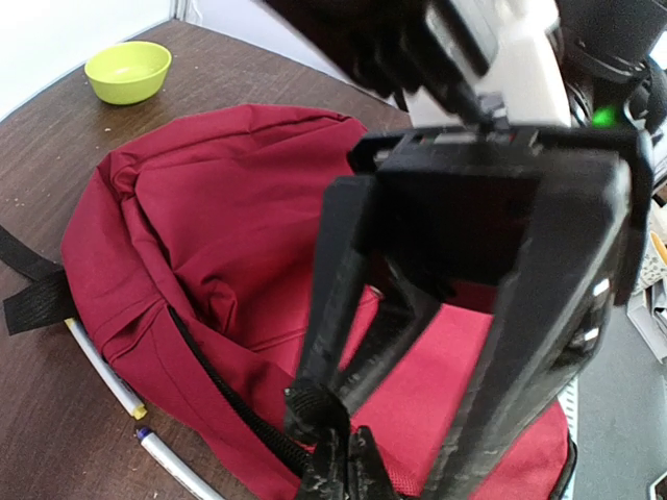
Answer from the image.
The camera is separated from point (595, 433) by 341 mm.
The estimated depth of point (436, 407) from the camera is 215 mm.
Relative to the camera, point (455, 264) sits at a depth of 112 mm.
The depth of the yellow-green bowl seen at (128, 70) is 370 mm.
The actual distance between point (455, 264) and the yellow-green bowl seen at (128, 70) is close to 493 mm.
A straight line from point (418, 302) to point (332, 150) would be 251 mm long.
